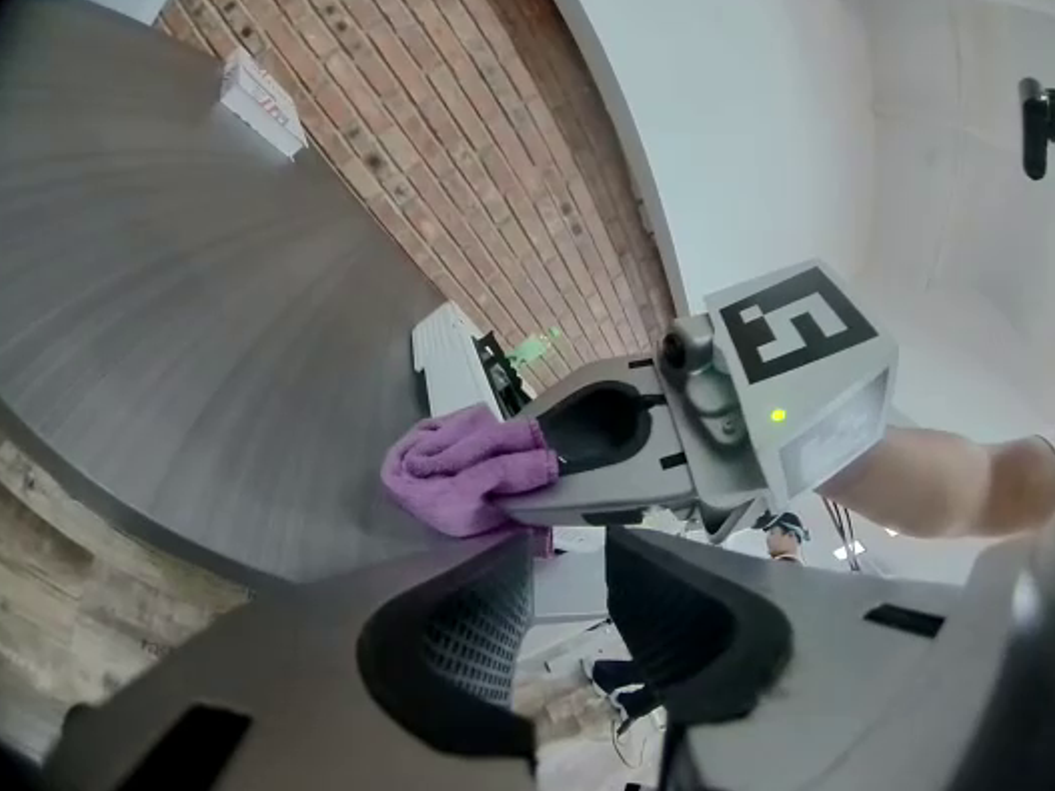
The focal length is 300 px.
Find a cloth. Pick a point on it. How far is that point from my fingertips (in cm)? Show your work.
Where the fingertips would meet: at (589, 523), depth ≈ 11.0 cm
Cloth: at (459, 475), depth ≈ 13.1 cm
Forward = object depth − fingertip depth = 13.1 − 11.0 = 2.1 cm
Right of the fingertips ≈ -5.8 cm
Down from the fingertips ≈ -1.2 cm
Straight-line distance = √(forward² + right² + down²) = √(2.1² + (-5.8)² + (-1.2)²) = 6.3 cm
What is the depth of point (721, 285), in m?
1.062
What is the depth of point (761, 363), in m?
0.103
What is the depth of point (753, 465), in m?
0.112
